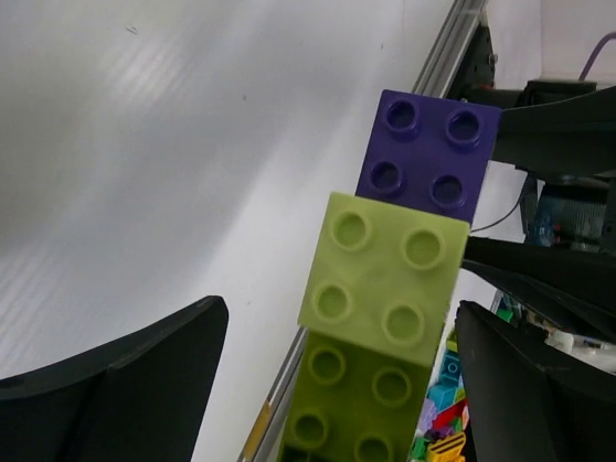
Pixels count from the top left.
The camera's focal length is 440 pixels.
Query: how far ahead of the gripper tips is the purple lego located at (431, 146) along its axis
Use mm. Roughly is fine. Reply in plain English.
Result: Close to 13 millimetres.
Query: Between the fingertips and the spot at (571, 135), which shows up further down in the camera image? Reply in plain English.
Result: The fingertips are further down in the camera image.
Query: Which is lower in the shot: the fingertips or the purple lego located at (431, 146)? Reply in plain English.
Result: In the shot, the fingertips appear lower than the purple lego located at (431, 146).
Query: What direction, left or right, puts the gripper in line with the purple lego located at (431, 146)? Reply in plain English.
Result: Right, judging by the image.
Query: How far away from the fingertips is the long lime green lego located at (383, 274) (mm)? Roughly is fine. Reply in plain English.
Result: Around 59 millimetres to the long lime green lego located at (383, 274).
